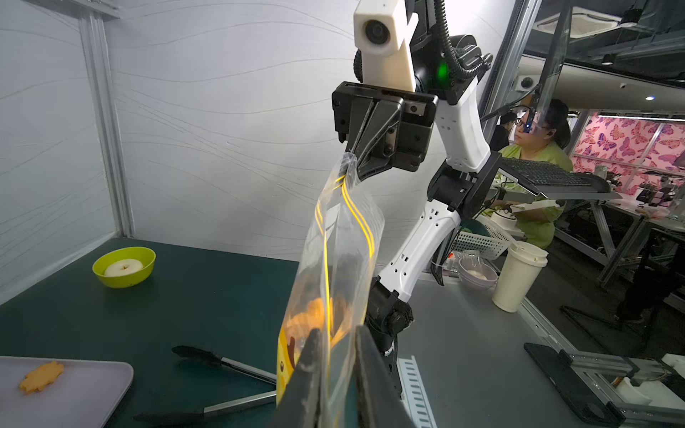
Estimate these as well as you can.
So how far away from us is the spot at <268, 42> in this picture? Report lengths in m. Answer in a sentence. The distance between the lens and the spot at <268, 42> is 0.596 meters.
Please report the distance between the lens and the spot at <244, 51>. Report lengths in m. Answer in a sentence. Measured from the camera, the spot at <244, 51> is 0.603 meters away.
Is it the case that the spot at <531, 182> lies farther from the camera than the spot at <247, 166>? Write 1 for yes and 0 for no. 0
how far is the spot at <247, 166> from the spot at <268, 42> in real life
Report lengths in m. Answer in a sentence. From the spot at <268, 42> to the spot at <247, 166> it is 0.303 meters.
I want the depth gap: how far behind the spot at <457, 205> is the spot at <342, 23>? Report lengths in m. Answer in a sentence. The depth gap between the spot at <457, 205> and the farther spot at <342, 23> is 0.116 meters.
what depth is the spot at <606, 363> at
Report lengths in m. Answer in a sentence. From the viewpoint of this photo, the spot at <606, 363> is 0.574 meters away.
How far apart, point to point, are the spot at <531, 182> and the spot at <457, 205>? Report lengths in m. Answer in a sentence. From the spot at <531, 182> to the spot at <457, 205> it is 0.249 meters.
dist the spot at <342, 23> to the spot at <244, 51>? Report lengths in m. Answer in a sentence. distance from the spot at <342, 23> to the spot at <244, 51> is roughly 0.252 meters
